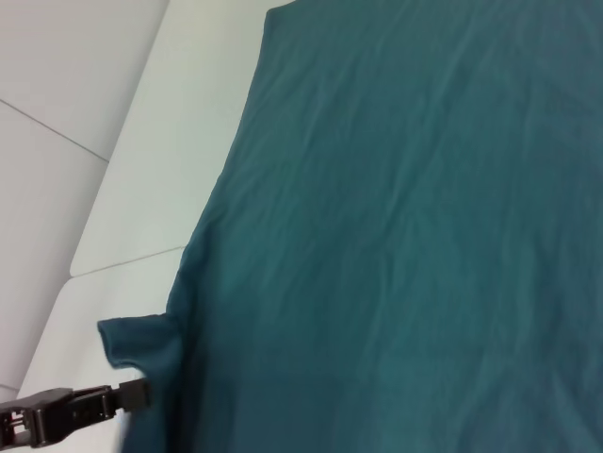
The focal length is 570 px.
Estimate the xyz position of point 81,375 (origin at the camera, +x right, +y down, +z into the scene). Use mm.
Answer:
(-262, 170, 667)

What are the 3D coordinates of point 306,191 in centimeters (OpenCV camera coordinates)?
(-0.1, -3.4, 51.9)

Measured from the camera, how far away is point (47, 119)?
0.872 meters

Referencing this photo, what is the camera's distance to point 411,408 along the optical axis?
0.348 m

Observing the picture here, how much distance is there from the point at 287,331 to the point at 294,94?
10.82 inches

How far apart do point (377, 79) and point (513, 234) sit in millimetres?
227

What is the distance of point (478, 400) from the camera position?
1.053ft

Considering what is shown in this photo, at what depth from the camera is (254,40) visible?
0.743 meters

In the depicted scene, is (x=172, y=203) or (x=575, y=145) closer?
(x=575, y=145)

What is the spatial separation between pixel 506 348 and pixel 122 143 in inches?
29.40

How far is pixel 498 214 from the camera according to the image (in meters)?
0.366

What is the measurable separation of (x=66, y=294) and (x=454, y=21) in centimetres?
62.5

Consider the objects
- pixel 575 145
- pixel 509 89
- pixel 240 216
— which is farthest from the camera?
pixel 240 216

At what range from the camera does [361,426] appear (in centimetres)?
36.7

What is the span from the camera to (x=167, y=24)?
1017mm

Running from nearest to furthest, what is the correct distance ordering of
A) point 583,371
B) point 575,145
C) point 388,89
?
point 583,371
point 575,145
point 388,89

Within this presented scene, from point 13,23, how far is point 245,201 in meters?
0.530

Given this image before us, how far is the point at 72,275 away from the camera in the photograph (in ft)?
2.700

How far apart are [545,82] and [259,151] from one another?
307 millimetres

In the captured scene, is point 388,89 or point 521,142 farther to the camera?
point 388,89

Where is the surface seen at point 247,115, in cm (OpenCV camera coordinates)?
(-7.0, -13.1, 66.6)

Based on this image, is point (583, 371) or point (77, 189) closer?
point (583, 371)

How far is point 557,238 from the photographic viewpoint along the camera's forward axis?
33.1cm
